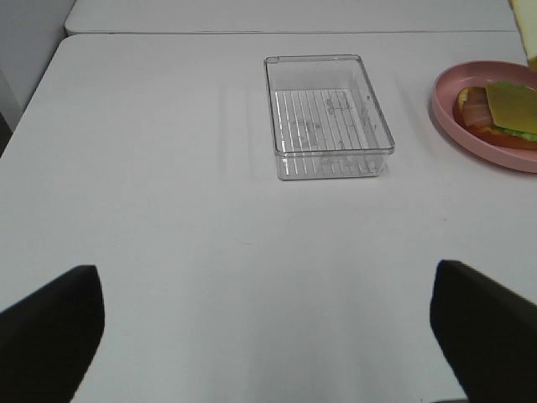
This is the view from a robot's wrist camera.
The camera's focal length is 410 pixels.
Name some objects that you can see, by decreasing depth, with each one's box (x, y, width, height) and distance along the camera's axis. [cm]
1. pink plate: [431, 61, 106, 112], 59.0 cm
2. clear plastic basket: [264, 55, 130, 125], 55.4 cm
3. sandwich: [453, 81, 84, 69], 52.0 cm

